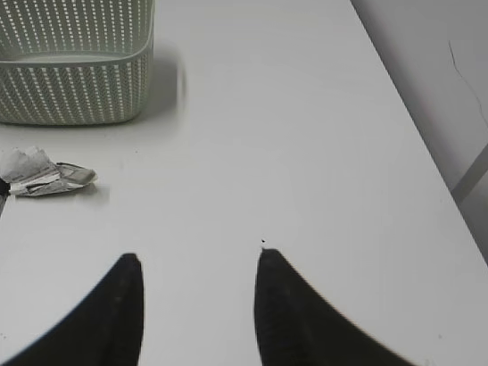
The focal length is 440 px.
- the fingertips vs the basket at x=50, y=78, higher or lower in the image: Lower
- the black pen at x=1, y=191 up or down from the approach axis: Down
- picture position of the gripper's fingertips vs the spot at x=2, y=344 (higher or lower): Higher
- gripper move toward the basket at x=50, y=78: Left by 13 centimetres, then up by 0 centimetres, then forward by 32 centimetres
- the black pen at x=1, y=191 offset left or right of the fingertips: Left by 18 centimetres
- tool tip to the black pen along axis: 28 centimetres
